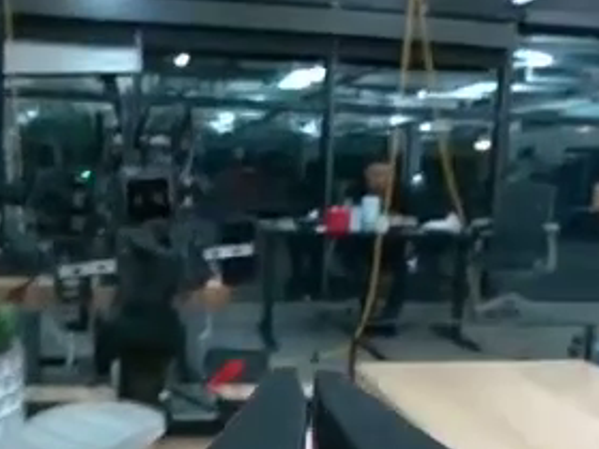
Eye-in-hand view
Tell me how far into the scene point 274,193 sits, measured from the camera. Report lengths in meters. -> I'd estimate 4.919m.
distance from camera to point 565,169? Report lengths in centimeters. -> Depth: 515.4cm.
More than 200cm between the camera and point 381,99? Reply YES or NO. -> YES
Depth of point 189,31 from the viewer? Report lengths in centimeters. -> Depth: 487.4cm.
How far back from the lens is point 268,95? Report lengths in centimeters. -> Point 268,95 sits about 494.3cm away.
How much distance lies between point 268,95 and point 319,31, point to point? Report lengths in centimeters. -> ~58.1cm
